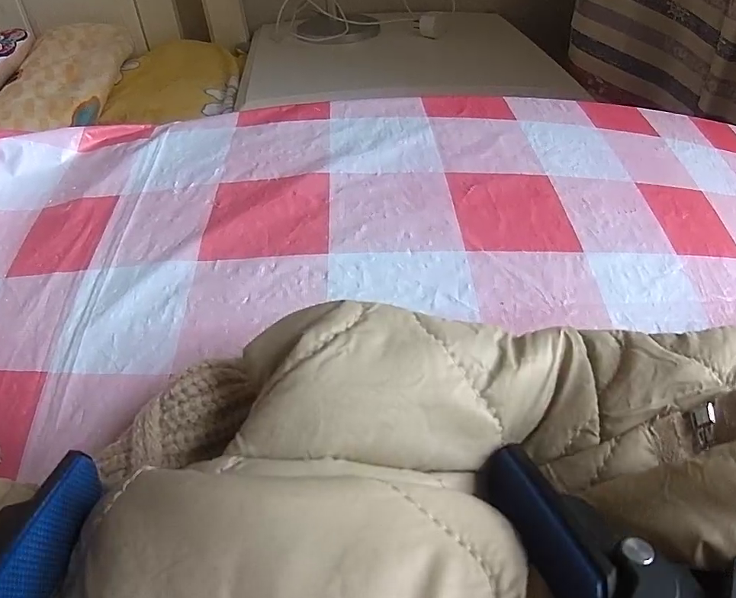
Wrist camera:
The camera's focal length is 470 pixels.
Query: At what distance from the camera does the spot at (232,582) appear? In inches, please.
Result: 2.5in
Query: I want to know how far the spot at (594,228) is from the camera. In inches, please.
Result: 8.1in
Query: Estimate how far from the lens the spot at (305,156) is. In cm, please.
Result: 23.9cm
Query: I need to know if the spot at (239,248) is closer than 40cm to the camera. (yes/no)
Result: yes
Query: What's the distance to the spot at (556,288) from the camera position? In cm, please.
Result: 18.3cm
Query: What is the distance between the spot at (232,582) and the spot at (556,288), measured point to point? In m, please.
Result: 0.163m
